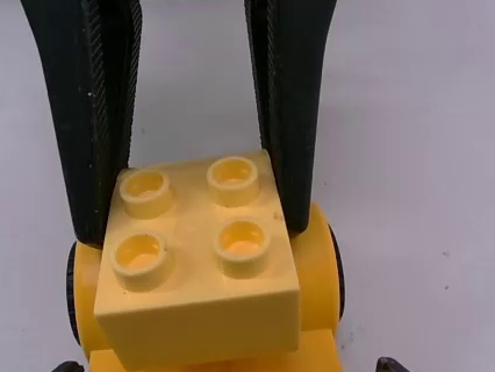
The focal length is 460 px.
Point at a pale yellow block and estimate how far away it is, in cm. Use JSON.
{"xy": [200, 334], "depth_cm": 7.9}
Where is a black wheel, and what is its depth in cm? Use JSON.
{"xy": [341, 279], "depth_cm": 10.5}
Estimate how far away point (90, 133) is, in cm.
8.1
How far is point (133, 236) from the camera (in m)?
0.078
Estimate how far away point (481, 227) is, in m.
0.139
